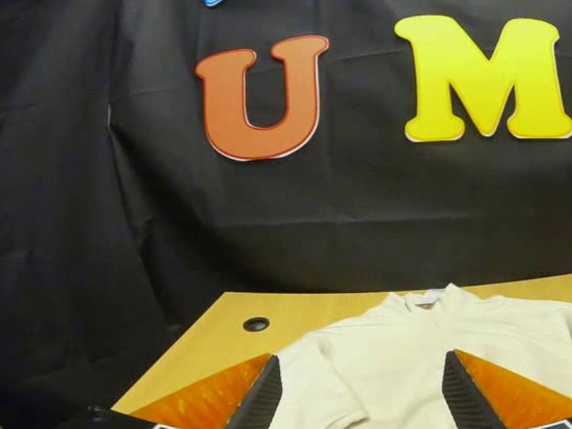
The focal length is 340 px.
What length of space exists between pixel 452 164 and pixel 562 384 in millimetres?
480

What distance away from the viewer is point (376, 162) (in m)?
0.625

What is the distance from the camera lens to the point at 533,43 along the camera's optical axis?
1.440 ft

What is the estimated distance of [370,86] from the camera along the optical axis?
1.967 feet

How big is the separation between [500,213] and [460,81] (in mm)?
312

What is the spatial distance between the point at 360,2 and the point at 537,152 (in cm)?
51.9

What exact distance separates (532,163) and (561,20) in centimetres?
38.7

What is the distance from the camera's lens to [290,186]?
699 millimetres

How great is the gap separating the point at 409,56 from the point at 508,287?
0.581 m

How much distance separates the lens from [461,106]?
21.08 inches

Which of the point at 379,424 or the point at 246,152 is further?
the point at 246,152

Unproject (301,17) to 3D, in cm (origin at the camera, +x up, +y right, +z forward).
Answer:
(50.0, 0.4, 62.7)

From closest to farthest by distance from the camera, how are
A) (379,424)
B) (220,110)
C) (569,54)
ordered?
(379,424) → (569,54) → (220,110)

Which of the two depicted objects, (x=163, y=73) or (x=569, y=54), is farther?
(x=163, y=73)

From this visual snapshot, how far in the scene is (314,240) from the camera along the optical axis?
0.708 m

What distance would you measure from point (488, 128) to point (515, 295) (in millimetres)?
386

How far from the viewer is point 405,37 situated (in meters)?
0.544

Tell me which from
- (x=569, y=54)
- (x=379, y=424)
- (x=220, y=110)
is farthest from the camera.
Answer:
(x=220, y=110)

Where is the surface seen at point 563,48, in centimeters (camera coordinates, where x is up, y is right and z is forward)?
(40.2, 52.7, 41.3)

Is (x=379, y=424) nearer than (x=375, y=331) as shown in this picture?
Yes

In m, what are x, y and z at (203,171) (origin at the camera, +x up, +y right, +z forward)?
(0.111, -0.195, 0.757)

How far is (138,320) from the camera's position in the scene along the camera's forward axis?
2.651ft

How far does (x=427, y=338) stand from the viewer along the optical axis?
44.9cm
